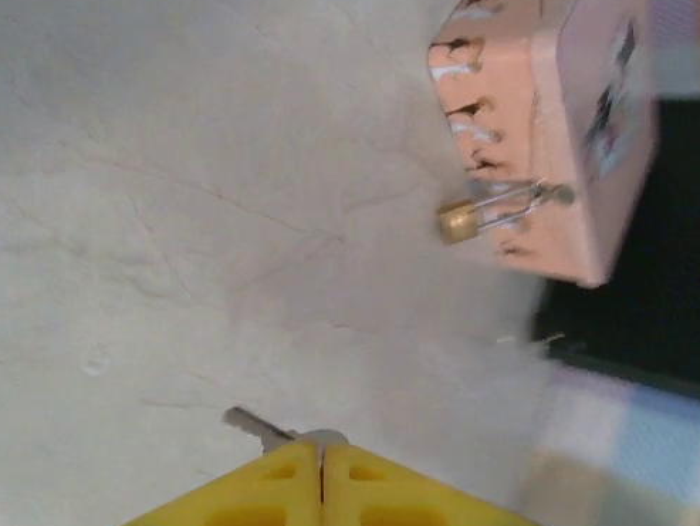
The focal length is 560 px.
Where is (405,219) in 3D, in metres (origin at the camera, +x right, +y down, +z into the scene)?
(0.037, -0.030, 0.383)

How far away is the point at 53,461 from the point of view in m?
0.213

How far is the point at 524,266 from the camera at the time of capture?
0.509 metres

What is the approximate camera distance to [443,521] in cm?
6.8

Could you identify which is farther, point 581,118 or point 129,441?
point 581,118

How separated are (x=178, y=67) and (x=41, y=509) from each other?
0.615 feet

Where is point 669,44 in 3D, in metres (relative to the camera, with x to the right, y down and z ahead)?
(0.377, -0.258, 0.676)

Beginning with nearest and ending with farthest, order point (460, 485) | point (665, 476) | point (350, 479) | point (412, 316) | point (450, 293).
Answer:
point (350, 479)
point (412, 316)
point (450, 293)
point (460, 485)
point (665, 476)

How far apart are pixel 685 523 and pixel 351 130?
609 millimetres

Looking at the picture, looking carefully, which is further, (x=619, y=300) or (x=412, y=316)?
(x=619, y=300)

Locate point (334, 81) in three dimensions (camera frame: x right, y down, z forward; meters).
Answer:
(-0.009, -0.099, 0.306)

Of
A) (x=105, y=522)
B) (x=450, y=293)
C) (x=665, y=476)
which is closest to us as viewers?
(x=105, y=522)

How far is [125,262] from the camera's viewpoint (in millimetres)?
225

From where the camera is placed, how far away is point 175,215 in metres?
0.240

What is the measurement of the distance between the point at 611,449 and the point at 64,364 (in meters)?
0.682

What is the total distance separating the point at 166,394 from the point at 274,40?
17.5 centimetres

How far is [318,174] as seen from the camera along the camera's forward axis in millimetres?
309

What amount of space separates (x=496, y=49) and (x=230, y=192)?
0.193 metres

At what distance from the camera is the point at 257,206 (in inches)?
10.89

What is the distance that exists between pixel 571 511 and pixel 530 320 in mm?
269

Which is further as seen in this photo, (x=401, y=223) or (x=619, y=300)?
(x=619, y=300)

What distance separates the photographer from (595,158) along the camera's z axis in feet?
1.358

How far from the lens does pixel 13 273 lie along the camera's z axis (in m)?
0.190
